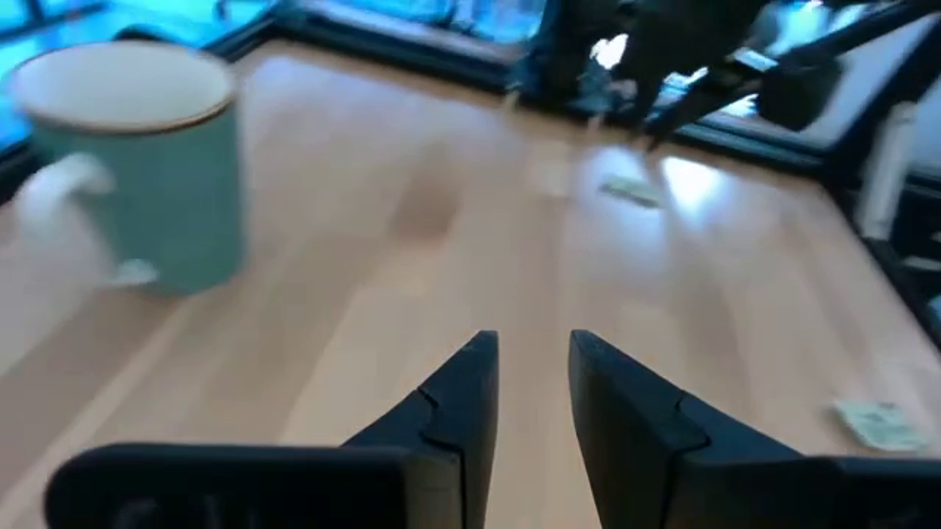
Let me know the length of the mug. Answer in cm. Tell me briefly.
Looks like 13.1cm.
